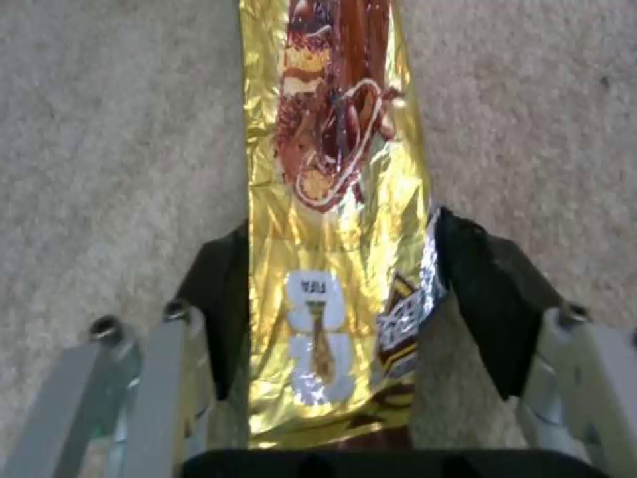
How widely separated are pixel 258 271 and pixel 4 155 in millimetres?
138

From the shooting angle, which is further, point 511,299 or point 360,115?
point 360,115

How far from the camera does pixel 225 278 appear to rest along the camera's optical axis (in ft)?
0.301

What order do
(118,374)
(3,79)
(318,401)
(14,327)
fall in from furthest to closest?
(3,79) → (14,327) → (318,401) → (118,374)

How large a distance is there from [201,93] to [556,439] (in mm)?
162

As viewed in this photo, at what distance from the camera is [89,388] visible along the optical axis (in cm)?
6.6

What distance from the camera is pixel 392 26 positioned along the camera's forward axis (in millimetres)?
120

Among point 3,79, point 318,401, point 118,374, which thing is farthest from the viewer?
point 3,79

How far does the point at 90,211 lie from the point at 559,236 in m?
0.195

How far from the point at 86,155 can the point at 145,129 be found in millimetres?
28

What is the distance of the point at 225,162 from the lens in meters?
0.144

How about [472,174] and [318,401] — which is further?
[472,174]

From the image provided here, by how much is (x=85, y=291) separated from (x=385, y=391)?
0.409ft

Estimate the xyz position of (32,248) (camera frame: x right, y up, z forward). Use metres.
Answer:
(-0.124, -0.002, 0.139)

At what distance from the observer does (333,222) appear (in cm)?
11.0

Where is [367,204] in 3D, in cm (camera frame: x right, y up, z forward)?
(1.6, 1.0, 11.2)

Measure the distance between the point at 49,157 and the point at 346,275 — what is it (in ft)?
0.469

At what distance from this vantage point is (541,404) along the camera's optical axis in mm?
83

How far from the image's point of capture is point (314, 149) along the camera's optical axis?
11.1 centimetres

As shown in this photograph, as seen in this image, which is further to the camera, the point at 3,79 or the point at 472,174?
the point at 3,79

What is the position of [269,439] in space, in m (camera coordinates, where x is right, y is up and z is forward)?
(-0.015, -0.045, 0.097)

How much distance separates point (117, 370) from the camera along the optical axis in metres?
0.075

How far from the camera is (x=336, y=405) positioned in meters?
0.100
